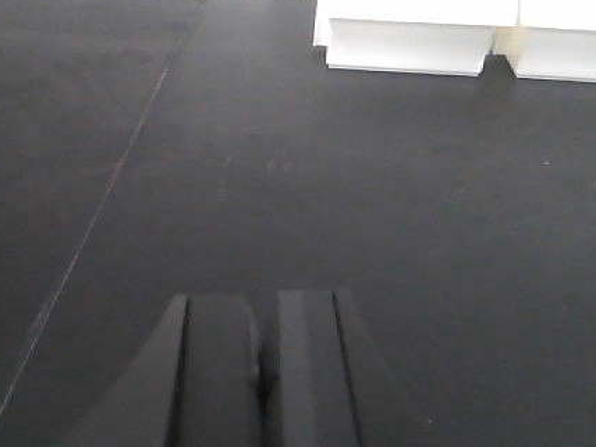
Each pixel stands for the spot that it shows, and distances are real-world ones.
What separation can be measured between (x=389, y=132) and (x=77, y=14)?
13.83 inches

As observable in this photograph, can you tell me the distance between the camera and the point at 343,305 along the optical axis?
0.351 ft

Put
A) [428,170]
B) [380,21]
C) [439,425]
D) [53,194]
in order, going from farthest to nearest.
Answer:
[380,21] > [428,170] > [53,194] > [439,425]

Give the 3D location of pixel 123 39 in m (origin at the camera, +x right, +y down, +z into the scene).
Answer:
(-0.158, -0.167, 0.609)

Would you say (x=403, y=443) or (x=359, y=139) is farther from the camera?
(x=359, y=139)

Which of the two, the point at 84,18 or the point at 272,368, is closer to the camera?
the point at 272,368

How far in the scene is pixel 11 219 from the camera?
1.254ft

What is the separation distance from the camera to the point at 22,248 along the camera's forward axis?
14.26 inches

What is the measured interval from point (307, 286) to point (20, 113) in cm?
26.7

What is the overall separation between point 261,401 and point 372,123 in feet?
1.400

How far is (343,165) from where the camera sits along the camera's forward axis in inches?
17.78

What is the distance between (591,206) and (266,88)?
0.248 meters

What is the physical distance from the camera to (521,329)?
342 millimetres

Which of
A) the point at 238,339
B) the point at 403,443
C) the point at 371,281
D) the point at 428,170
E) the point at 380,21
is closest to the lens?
the point at 403,443

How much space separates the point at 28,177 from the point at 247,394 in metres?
0.369

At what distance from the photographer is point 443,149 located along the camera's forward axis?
477 mm

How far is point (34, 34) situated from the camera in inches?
23.89

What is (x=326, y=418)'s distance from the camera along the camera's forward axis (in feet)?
0.277

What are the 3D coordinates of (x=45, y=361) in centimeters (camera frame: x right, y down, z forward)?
(-11.1, 6.0, 30.3)

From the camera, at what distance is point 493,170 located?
45.9 centimetres

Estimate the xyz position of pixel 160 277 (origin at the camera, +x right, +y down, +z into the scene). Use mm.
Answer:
(-70, 28, 351)

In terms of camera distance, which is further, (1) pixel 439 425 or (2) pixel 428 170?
(2) pixel 428 170

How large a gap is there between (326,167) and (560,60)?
24.4 cm
